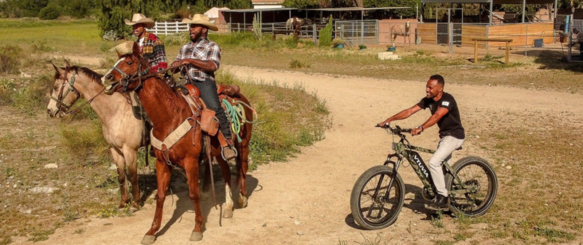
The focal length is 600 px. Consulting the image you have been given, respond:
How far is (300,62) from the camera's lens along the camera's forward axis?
23.7 m

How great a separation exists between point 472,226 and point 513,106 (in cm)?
811

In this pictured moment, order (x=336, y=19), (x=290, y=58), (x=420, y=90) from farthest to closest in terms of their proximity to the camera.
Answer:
(x=336, y=19) → (x=290, y=58) → (x=420, y=90)

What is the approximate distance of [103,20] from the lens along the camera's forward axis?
4672cm

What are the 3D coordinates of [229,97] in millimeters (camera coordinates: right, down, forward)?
(-746, -306, 7273)

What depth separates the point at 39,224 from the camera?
694 cm

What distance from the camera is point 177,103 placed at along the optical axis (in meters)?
6.25

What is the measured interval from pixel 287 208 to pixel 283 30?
32951 mm

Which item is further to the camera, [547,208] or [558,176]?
[558,176]

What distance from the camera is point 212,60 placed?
21.6 ft

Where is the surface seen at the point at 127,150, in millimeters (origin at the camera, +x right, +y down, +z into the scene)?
(-1957, 336, 7176)

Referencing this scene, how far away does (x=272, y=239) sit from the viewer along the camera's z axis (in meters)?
6.49

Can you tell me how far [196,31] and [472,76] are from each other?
15080mm

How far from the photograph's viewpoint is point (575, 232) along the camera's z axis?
6.42m

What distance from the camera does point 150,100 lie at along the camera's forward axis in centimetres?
600

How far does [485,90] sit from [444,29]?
16738mm

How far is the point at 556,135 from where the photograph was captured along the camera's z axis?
36.9 feet

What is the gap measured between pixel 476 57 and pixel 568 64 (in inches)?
132

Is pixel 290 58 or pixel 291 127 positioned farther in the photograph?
pixel 290 58

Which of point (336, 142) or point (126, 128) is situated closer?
point (126, 128)

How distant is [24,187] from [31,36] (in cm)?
4088

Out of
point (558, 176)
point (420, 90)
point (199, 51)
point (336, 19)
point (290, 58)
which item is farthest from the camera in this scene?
point (336, 19)

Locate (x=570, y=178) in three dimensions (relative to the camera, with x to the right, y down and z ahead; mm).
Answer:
(3969, 789, 8562)
